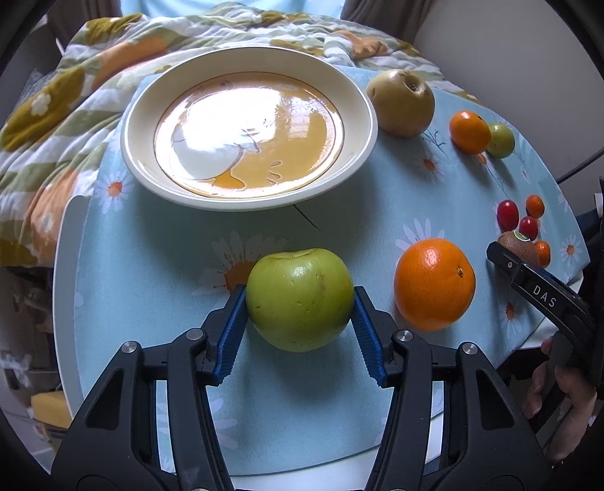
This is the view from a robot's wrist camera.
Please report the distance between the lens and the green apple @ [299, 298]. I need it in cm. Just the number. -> 8.8
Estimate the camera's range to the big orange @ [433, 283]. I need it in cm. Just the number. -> 10.7
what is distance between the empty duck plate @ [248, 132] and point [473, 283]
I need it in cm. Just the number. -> 19.2
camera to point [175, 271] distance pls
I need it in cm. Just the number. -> 12.8
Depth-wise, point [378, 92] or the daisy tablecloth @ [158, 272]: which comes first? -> daisy tablecloth @ [158, 272]
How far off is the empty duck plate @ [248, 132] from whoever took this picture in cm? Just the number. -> 17.1
